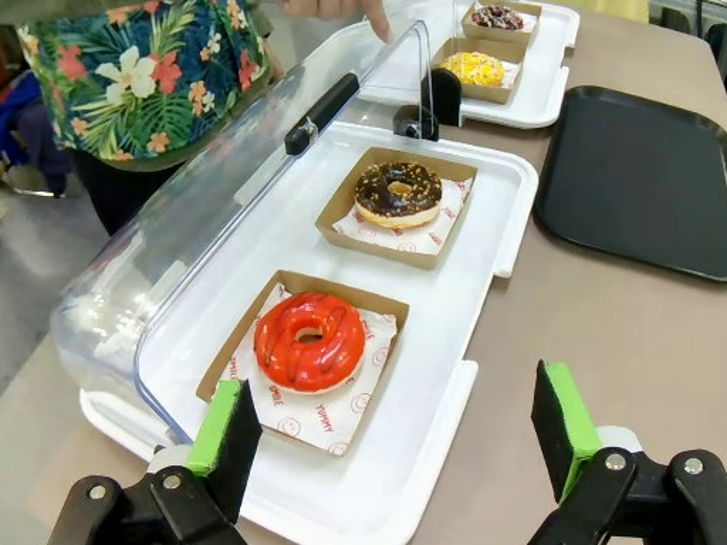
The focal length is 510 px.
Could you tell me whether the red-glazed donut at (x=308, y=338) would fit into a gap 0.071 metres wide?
no

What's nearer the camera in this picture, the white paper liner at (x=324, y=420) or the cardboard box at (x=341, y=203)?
the white paper liner

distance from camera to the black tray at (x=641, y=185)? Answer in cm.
around 56.1 centimetres

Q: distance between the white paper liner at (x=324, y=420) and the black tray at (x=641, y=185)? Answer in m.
around 0.460 metres

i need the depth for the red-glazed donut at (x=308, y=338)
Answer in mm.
around 435 millimetres

